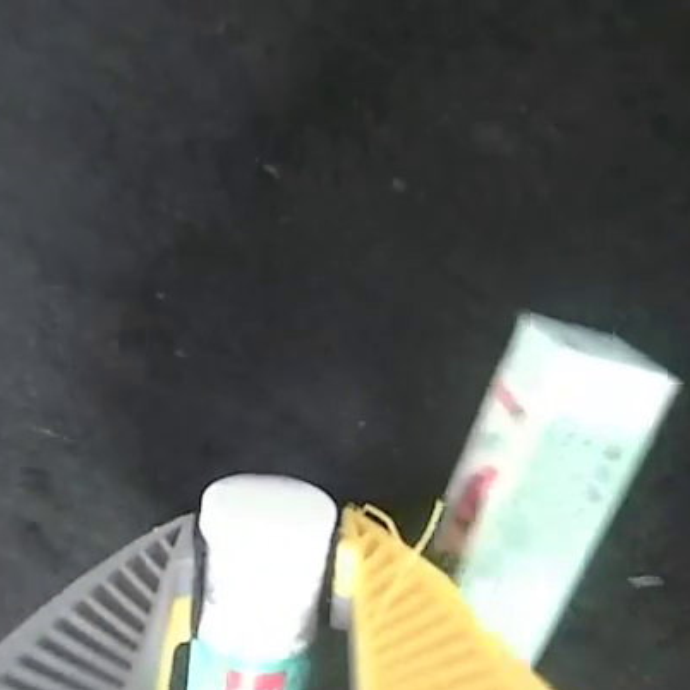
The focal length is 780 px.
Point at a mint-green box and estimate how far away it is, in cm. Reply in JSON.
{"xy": [555, 481], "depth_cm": 10.7}
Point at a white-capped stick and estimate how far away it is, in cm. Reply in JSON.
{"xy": [249, 687], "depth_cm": 11.4}
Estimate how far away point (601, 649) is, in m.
0.136
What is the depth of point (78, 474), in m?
0.124
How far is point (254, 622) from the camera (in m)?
0.110
